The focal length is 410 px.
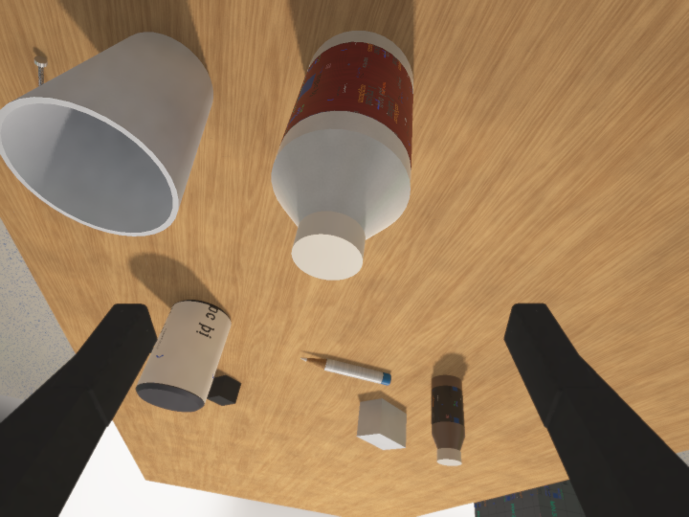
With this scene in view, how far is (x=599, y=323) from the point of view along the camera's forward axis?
42.8cm

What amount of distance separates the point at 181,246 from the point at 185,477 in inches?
53.03

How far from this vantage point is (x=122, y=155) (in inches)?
10.51

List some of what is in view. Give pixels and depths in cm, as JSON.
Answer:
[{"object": "can", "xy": [185, 357], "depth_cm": 44.2}, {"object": "marker", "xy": [351, 370], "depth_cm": 56.4}, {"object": "cup", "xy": [98, 156], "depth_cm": 25.6}, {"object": "block", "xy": [382, 424], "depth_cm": 63.7}, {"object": "bolt", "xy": [41, 65], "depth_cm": 26.9}, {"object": "bottle", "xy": [346, 152], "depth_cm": 17.3}]

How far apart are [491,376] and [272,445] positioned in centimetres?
62.1

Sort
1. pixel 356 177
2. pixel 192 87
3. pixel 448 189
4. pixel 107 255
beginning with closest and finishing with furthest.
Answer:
1. pixel 356 177
2. pixel 192 87
3. pixel 448 189
4. pixel 107 255

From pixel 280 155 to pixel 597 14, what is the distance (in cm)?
18.2

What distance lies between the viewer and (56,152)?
0.770 ft

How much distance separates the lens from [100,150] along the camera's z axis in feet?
0.848

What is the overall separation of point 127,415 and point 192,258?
0.689m

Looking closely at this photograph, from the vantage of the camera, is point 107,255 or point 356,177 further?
point 107,255

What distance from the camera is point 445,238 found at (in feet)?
1.175

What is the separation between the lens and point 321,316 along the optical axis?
1.591 ft

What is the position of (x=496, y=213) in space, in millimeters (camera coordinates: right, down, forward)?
(121, -36, 328)

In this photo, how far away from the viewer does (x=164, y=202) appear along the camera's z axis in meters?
0.249

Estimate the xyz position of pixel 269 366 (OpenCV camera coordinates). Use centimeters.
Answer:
(-11.2, 16.1, 61.4)

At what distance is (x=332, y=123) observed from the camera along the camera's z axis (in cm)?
17.6

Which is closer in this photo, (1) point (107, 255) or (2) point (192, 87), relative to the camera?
(2) point (192, 87)
